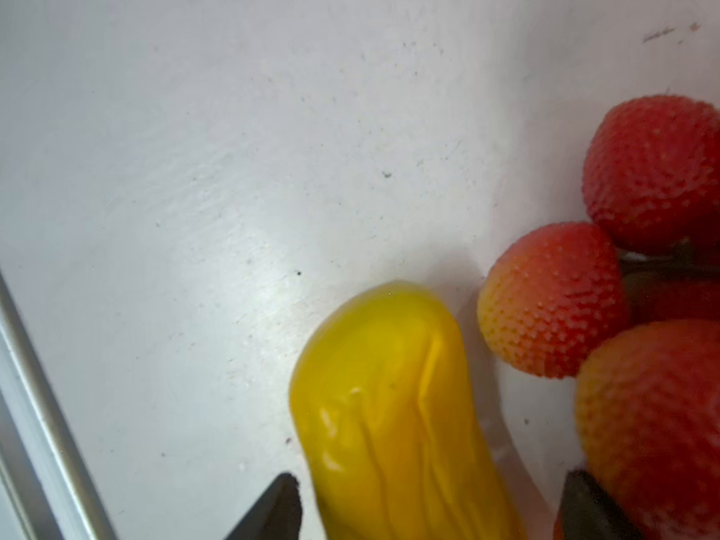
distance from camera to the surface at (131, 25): 14.3 centimeters
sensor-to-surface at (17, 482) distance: 15.3 centimeters
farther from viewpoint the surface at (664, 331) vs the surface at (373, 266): the surface at (373, 266)
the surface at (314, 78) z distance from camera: 13.3 centimeters
